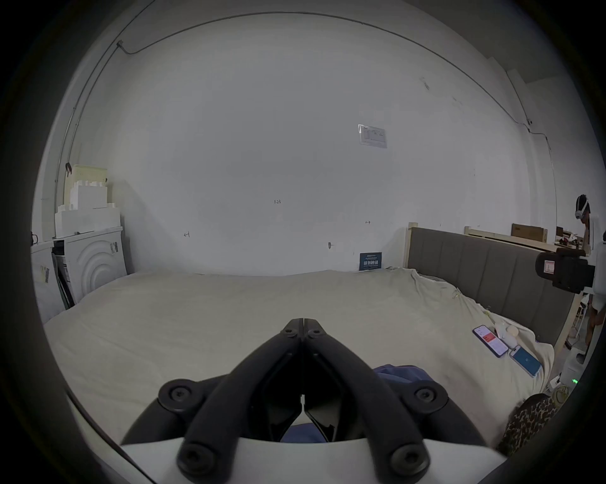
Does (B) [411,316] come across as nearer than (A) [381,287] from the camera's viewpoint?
Yes

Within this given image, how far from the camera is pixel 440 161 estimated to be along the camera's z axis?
1.146 m

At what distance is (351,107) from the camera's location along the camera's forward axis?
3.364ft

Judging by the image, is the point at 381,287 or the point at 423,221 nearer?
the point at 381,287

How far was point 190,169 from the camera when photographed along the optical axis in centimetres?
99.4

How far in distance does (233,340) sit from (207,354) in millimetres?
94

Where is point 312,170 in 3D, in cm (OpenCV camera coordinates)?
(5.6, -46.1, 108.3)

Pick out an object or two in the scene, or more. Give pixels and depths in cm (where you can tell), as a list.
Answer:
- shirt (402, 373)
- wall (261, 148): 102.7 cm

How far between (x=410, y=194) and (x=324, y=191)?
2.227 feet

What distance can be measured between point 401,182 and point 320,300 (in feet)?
3.395

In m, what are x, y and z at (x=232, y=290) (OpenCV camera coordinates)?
(-0.353, 0.239, 0.826)

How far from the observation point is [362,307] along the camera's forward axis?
0.674 meters

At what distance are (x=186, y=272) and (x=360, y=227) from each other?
127.0cm

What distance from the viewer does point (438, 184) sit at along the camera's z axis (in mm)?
1178

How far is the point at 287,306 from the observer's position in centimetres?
70.1

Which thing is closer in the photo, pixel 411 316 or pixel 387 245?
pixel 411 316

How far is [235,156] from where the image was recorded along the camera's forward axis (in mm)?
1018

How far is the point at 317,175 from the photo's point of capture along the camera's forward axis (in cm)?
109.1
